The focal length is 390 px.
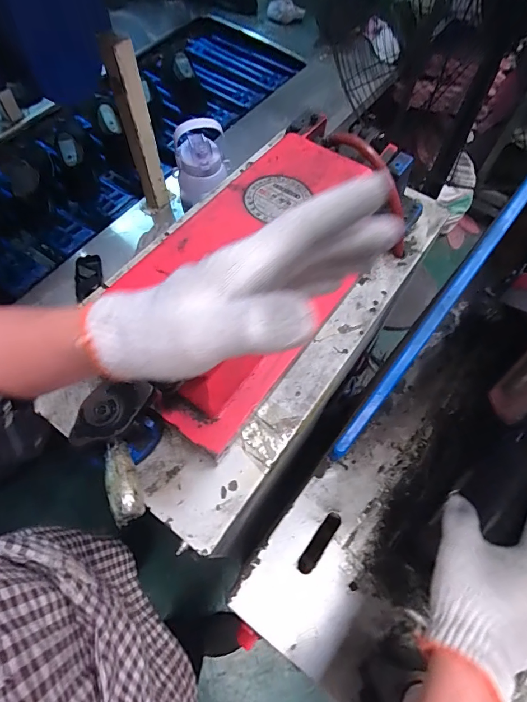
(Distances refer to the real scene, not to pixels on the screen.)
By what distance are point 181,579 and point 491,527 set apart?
1108 mm

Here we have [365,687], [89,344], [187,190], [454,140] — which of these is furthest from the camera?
[454,140]

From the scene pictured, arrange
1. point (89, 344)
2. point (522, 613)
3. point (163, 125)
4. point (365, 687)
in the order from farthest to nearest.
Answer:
point (163, 125), point (365, 687), point (522, 613), point (89, 344)

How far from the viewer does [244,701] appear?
3.498 ft

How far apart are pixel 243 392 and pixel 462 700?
35.3 centimetres

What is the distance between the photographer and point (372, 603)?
0.443 meters

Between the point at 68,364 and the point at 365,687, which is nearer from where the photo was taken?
the point at 68,364

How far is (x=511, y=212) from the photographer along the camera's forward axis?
49.2 cm

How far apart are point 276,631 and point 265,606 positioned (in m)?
0.027

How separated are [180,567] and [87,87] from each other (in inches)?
52.53

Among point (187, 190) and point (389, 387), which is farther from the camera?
point (187, 190)

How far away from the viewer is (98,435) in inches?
18.22

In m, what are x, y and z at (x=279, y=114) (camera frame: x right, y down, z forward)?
(0.045, -0.679, 1.136)

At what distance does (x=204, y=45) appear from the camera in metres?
1.220

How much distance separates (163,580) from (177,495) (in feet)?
2.870

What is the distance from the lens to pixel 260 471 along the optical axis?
0.513 m

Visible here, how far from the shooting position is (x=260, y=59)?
3.992ft

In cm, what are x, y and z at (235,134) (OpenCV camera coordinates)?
(-7.7, -60.1, 109.6)

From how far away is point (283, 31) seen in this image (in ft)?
4.038

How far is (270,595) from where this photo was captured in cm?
44.9

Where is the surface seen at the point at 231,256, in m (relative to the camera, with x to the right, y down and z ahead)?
(-0.017, -0.049, 0.206)

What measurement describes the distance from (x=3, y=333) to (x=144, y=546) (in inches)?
45.64

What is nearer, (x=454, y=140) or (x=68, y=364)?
(x=68, y=364)
